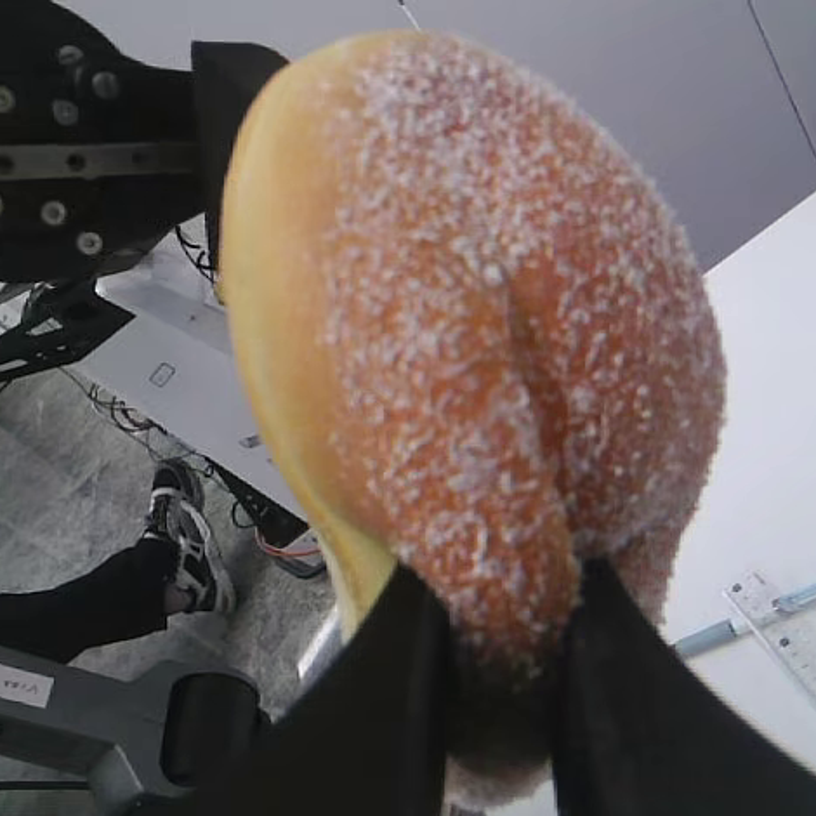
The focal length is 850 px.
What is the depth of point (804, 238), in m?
0.78
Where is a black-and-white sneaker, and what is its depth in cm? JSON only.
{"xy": [176, 519], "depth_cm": 222.9}
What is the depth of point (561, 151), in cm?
10.8
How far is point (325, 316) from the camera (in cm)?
9.8
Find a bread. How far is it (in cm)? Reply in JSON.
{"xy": [476, 334], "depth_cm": 9.5}
